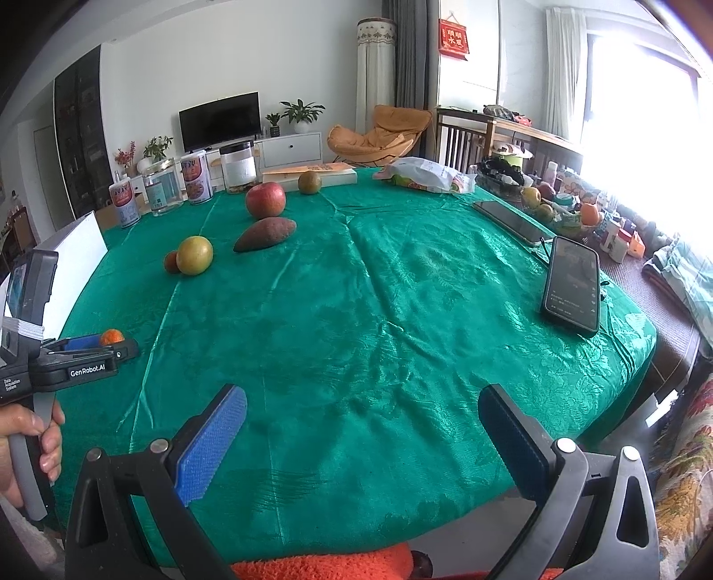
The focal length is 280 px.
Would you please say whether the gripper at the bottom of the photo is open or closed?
It is wide open.
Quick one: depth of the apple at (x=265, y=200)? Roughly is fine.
40 centimeters
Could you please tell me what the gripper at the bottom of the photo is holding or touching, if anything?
The gripper at the bottom isn't holding or touching anything.
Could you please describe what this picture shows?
A table covered with a shiny green cloth holds fruit, jars, cans and phones in a bright living room, with gripper jaws in the foreground and a hand holding another gripper device at the left.
